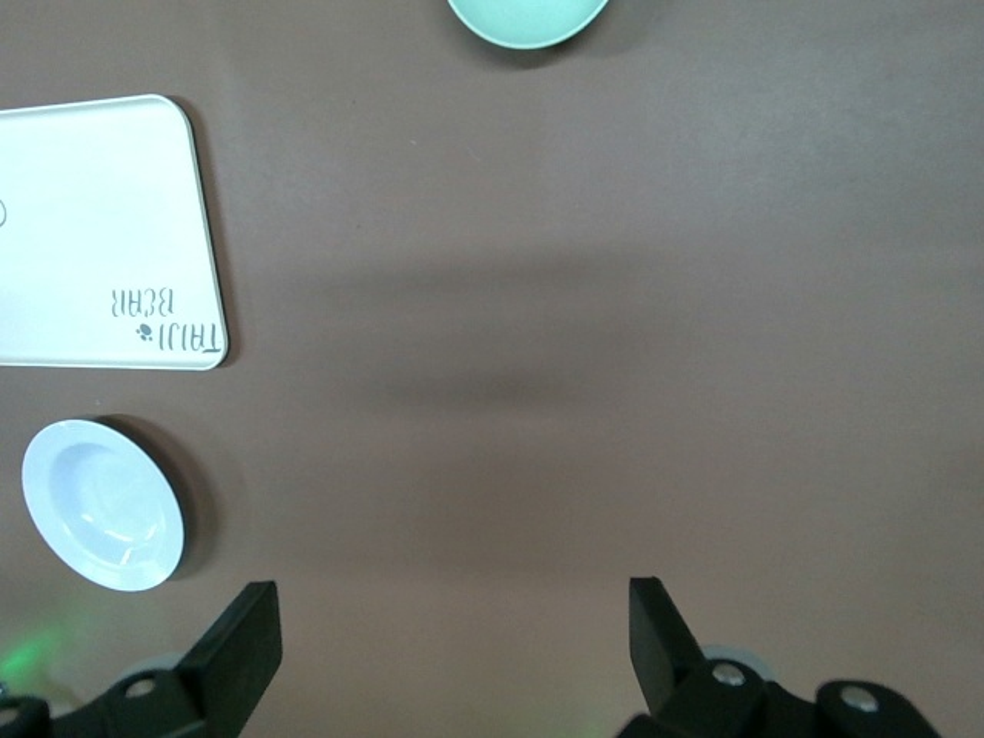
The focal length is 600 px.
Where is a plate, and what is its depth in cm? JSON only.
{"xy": [102, 505], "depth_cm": 71.3}
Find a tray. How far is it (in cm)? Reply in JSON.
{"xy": [99, 229], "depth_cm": 60.9}
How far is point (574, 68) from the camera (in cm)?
46.3
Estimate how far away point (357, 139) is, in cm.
52.1
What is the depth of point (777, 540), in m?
0.528
